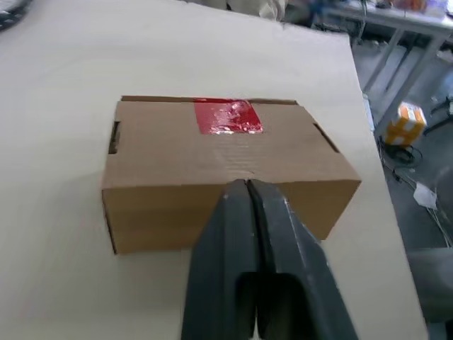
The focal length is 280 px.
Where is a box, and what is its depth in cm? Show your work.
Location: (177, 149)
Edges: (104, 174), (357, 174)
Size in pixels = 357 - 104 = 253 px
Real size ≈ 12.5 cm
Distance = focal length * real size / size in pixels = 280 * 12.5 / 253 = 13.8 cm
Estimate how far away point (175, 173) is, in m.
0.126
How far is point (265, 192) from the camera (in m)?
0.077
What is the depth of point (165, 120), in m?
0.164
